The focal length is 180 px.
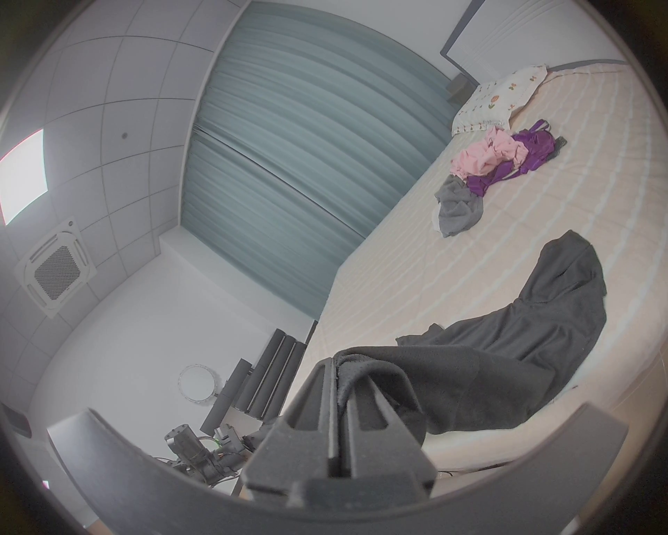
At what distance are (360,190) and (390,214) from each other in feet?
1.61

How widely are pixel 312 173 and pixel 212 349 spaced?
2526mm

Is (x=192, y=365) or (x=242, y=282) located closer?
(x=192, y=365)

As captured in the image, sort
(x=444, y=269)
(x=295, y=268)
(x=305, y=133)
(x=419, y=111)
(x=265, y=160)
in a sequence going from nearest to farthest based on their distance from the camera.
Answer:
(x=444, y=269)
(x=419, y=111)
(x=305, y=133)
(x=265, y=160)
(x=295, y=268)

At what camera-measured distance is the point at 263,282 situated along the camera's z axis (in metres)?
2.69

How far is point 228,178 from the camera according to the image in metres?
1.83

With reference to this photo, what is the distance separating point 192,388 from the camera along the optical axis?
5.341 ft

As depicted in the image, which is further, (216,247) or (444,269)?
(216,247)

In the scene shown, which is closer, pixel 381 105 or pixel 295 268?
pixel 381 105

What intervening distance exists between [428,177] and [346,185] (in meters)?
0.81

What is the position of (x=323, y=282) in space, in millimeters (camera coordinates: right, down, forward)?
(-138, 196, 2380)

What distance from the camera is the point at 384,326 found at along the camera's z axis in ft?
1.81

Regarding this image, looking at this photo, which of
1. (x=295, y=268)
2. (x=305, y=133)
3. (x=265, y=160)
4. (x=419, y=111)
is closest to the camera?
(x=419, y=111)

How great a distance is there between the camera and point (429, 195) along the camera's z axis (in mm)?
830

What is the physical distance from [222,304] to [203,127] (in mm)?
2445

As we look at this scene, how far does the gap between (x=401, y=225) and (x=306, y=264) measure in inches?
59.42

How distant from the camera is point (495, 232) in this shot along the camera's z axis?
338mm

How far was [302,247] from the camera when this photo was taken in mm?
2145

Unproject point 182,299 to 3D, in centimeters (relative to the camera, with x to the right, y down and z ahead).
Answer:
(-223.1, 46.5, 216.3)

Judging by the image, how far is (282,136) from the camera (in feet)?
4.84

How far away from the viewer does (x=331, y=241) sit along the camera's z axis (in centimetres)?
200.3

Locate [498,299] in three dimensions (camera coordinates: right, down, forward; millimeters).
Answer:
(310, 60, 261)

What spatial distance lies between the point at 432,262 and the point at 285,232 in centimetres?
183.3
